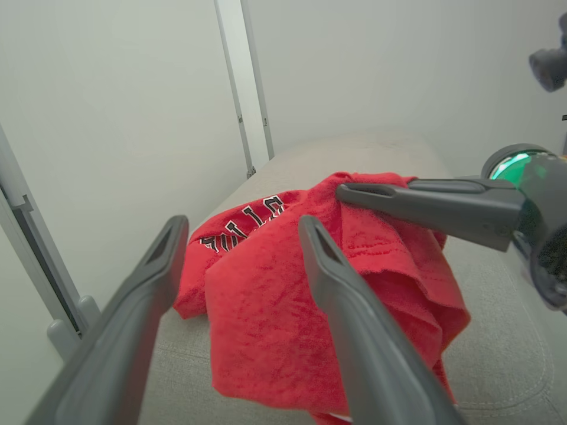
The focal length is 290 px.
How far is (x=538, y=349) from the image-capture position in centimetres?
27.4

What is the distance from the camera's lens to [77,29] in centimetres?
60.0

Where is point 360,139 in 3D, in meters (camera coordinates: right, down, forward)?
(0.273, -0.261, 1.043)

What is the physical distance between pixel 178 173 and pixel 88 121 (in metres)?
0.355

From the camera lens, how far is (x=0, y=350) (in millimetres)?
454

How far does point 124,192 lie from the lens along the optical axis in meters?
0.738

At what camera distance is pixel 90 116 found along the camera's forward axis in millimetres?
637

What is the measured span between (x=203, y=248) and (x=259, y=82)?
3.876ft

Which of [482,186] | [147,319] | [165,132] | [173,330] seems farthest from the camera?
[165,132]

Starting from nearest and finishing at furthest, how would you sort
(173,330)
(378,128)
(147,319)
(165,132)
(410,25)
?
(147,319) < (173,330) < (165,132) < (410,25) < (378,128)

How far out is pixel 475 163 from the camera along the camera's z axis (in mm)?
1180

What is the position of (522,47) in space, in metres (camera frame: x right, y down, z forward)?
(0.797, -0.551, 0.981)

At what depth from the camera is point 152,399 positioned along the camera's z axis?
13.25 inches

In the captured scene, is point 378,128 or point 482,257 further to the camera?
point 378,128

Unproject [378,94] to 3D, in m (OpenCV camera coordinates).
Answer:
(0.382, -0.476, 1.177)

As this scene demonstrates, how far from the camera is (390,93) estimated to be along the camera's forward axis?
116.3cm

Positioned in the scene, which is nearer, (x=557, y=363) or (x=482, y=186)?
(x=482, y=186)

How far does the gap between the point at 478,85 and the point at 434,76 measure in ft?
0.493

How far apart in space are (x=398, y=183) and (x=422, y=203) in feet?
0.059

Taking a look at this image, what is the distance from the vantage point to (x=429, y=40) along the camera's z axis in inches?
41.18

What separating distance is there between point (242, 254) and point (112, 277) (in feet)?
2.258

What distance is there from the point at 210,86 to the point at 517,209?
122.8 centimetres

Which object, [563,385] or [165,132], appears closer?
[563,385]
